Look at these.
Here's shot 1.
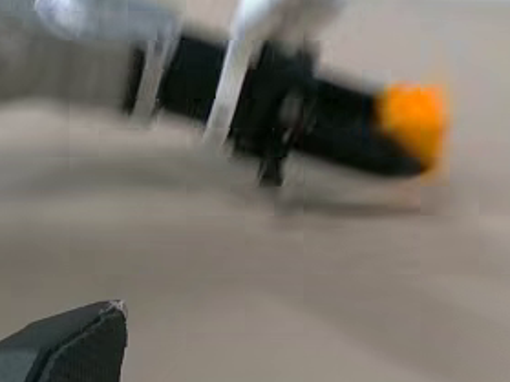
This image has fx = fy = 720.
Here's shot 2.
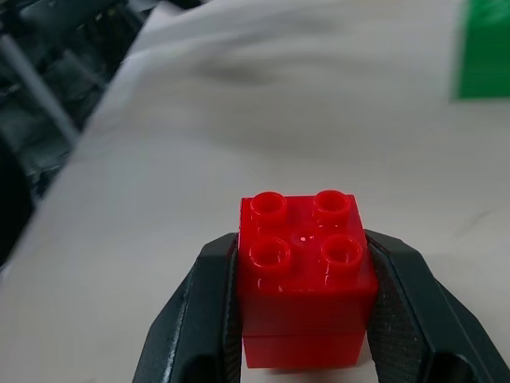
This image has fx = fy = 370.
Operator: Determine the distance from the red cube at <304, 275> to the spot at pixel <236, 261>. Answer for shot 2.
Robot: 1.5 cm
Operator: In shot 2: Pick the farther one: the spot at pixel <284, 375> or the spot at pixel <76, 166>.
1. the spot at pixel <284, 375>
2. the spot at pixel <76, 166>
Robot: 2
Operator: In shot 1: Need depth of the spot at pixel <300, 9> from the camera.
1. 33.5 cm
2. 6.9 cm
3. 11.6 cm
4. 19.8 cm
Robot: 1
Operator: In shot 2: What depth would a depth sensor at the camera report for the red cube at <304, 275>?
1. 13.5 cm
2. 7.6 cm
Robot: 2
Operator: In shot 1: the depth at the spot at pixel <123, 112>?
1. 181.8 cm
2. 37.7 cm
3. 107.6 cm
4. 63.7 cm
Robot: 2
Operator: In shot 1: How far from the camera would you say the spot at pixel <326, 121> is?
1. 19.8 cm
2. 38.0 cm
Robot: 2
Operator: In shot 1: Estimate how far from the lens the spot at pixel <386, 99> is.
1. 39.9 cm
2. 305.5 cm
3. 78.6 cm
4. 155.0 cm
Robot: 1
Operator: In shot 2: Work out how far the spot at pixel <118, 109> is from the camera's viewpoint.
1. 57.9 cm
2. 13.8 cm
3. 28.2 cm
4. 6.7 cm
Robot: 3
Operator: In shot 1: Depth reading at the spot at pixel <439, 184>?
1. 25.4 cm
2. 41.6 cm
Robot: 2
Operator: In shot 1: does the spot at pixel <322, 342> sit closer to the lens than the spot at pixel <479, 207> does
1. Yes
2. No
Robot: 1
